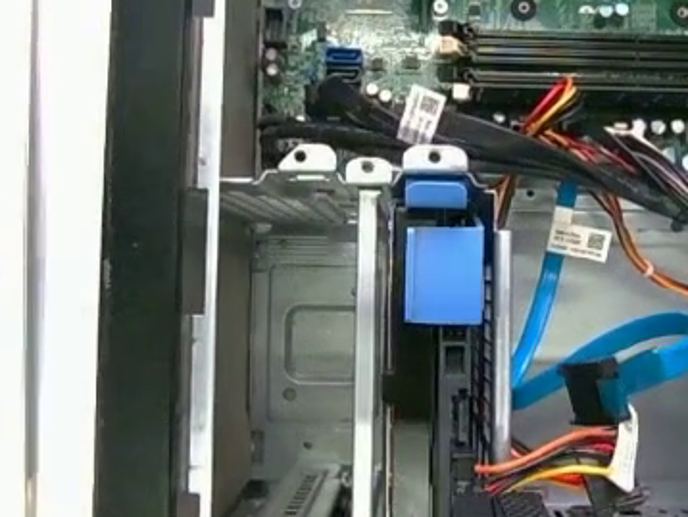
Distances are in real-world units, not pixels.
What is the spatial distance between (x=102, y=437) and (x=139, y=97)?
0.083 metres

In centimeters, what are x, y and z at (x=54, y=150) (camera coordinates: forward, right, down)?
(38.1, -13.6, -5.2)

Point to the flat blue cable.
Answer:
[663,364]

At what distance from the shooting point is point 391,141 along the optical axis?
0.936 feet

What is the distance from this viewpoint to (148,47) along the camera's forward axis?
0.195 meters

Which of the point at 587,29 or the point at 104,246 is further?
the point at 587,29

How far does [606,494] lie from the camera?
0.214 metres

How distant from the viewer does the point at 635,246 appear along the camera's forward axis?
1.054 feet

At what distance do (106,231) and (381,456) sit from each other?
0.092 metres

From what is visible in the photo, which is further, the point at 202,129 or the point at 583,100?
the point at 583,100

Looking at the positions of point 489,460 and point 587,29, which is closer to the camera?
point 489,460

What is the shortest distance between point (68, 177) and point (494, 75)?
20.7 cm

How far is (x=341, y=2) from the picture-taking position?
0.350 m

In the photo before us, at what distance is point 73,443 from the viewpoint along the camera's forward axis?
377 mm

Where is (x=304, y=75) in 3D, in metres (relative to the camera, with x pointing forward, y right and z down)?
(0.351, -0.017, -0.083)

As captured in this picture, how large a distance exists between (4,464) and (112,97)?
25.1 centimetres

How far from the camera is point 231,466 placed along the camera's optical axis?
31.2 cm

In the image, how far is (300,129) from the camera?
303mm
